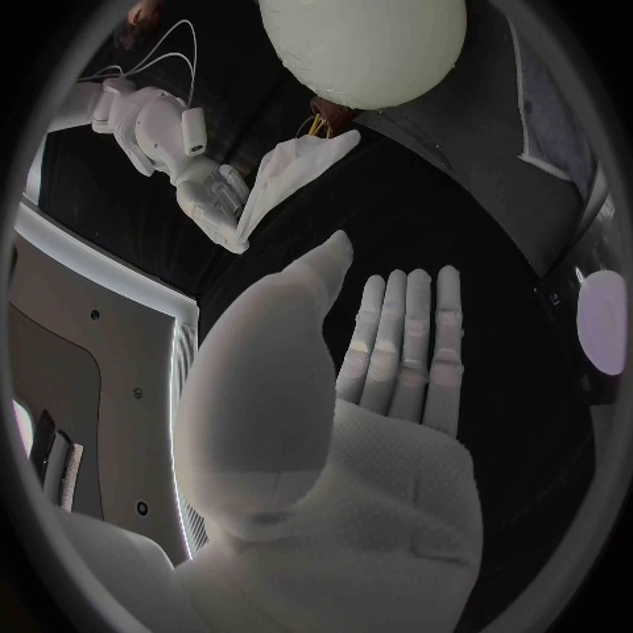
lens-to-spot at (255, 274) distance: 1.000m
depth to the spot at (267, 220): 1.048m
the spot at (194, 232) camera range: 1.078m
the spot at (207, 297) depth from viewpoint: 1.441m
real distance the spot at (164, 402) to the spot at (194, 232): 1.048m
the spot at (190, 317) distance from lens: 1.473m
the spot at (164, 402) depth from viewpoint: 0.992m
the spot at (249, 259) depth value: 1.078m
